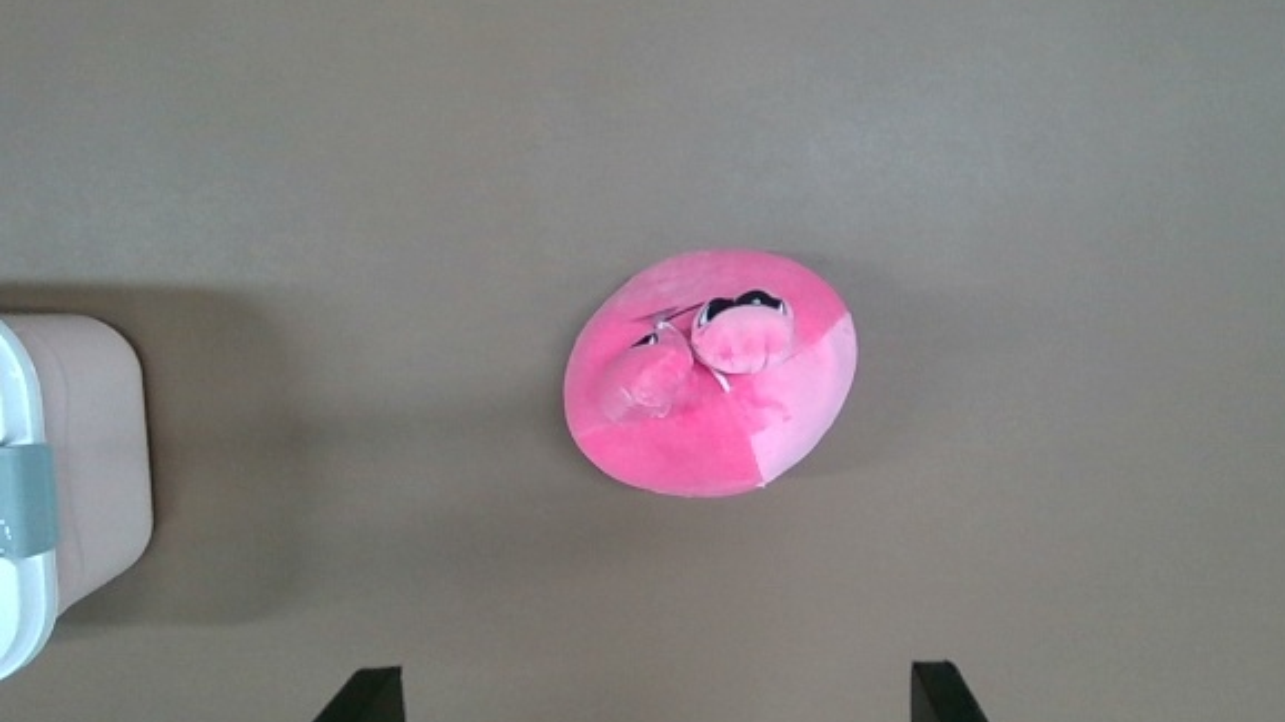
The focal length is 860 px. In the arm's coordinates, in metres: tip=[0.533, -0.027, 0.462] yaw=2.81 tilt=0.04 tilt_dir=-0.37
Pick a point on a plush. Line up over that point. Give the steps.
Plush: pixel (708, 376)
Going straight down, the gripper lands at: (716, 410)
Gap right in the picture ≈ -0.004 m
Gap up in the picture ≈ 0.020 m
Picture right, in the arm's axes = (cos(yaw), sin(yaw)) = (cos(2.81), sin(2.81)) = (-0.946, 0.326)
Picture up, in the arm's axes = (-sin(yaw), cos(yaw)) = (-0.326, -0.946)
Move = gap right × picture right + gap up × picture up = -0.004 × (-0.946, 0.326) + 0.020 × (-0.326, -0.946) = (-0.003, -0.020) m
New position = tip + move = (0.533, -0.027) + (-0.003, -0.020) = (0.530, -0.047) m
Distance to move = √((-0.003)² + (-0.020)²) = 0.02022 m
Already lined up (within 0.02 m)? 0.02022 ≥ 0.02, so no
